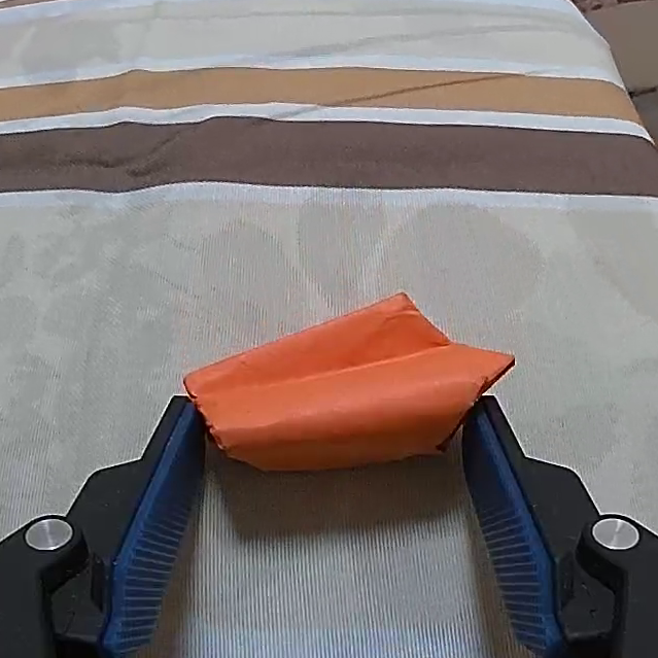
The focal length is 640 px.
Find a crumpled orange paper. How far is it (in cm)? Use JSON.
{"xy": [350, 390], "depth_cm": 10.7}
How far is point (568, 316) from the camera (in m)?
0.150
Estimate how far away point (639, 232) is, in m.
0.169
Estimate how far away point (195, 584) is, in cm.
10.8
